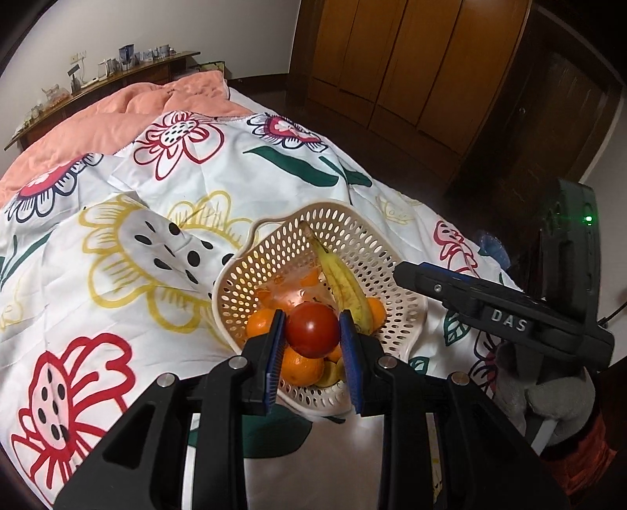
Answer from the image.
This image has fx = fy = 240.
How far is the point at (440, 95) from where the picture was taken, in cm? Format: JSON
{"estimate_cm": 111}

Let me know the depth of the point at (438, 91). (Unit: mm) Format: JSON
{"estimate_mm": 1100}

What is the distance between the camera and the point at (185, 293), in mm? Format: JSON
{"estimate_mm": 181}

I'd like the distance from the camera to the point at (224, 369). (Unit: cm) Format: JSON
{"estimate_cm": 7}

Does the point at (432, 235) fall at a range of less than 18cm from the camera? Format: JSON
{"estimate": false}

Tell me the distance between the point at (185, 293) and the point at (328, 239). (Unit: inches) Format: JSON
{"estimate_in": 6}

